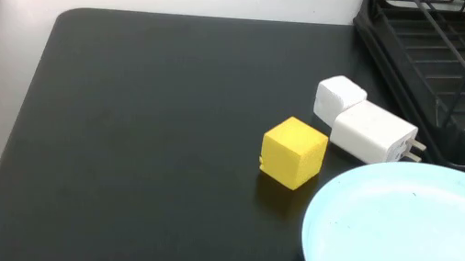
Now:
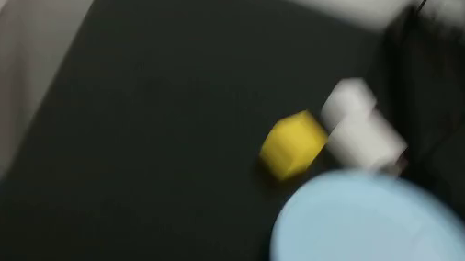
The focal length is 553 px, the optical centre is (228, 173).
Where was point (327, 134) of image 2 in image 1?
[327, 132]
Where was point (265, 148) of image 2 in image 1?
[263, 160]
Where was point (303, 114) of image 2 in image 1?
[293, 120]
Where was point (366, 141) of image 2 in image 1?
[373, 125]
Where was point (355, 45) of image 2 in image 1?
[326, 49]
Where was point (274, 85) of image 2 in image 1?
[253, 101]
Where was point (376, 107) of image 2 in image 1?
[368, 99]
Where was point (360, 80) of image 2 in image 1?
[343, 77]
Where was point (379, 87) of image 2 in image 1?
[366, 79]
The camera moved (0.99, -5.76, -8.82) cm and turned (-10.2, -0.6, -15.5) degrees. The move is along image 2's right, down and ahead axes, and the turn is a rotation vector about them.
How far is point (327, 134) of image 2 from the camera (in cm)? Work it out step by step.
In image 1: (327, 132)
Lens distortion: small
Corrected for the turn = (327, 132) rotated by (10.2, 0.6, 15.5) degrees = (357, 62)
Shift in y = 62 - 134 = -72 px
Pixels from centre = 62 - 173 = -111 px
Depth = (focal length × move down - pixels from centre × move ahead) / shift = (553 × (-5.76) - (-111) × (-8.82)) / (-72) = (-3185.28 - 979.02) / (-72) = -4164.3 / (-72) = 57.8 cm
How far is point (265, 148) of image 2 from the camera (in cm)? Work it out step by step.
In image 1: (263, 160)
Lens distortion: small
Corrected for the turn = (263, 160) rotated by (10.2, 0.6, 15.5) degrees = (285, 72)
Shift in y = 72 - 148 = -76 px
Pixels from centre = 72 - 173 = -101 px
Depth = (focal length × move down - pixels from centre × move ahead) / shift = (553 × (-5.76) - (-101) × (-8.82)) / (-76) = (-3185.28 - 890.82) / (-76) = -4076.1 / (-76) = 53.6 cm
